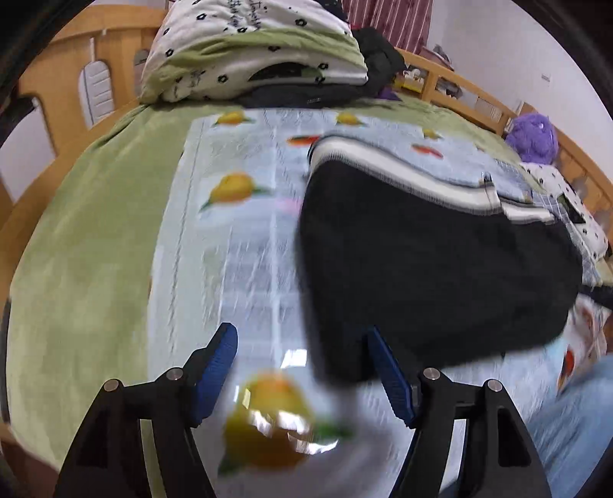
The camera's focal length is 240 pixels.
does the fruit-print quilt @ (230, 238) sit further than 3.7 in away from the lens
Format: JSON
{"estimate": true}
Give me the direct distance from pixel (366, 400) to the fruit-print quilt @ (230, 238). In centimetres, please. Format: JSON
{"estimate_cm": 17.3}
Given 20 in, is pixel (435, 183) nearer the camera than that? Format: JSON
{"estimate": true}
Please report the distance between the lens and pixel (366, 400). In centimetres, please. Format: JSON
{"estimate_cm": 13.3}
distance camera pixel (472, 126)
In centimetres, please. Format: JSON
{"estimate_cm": 85.4}
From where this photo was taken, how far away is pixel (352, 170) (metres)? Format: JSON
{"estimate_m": 0.220}
